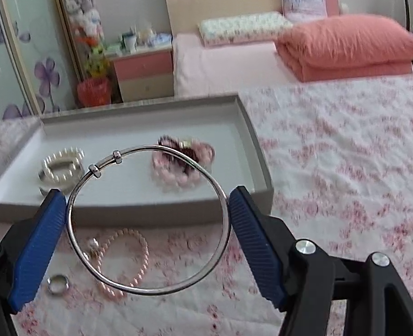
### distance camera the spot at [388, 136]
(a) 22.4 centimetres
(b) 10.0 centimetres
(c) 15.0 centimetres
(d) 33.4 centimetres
(d)

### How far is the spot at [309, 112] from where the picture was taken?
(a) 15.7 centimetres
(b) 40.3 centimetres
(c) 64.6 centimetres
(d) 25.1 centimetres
(b)

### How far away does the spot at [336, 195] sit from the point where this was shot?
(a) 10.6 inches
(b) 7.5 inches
(a)

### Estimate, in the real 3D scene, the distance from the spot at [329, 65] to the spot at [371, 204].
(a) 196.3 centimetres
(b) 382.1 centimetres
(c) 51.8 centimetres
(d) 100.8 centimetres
(d)

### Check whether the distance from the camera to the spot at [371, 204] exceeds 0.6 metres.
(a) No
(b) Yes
(a)

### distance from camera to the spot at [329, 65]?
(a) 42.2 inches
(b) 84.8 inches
(a)

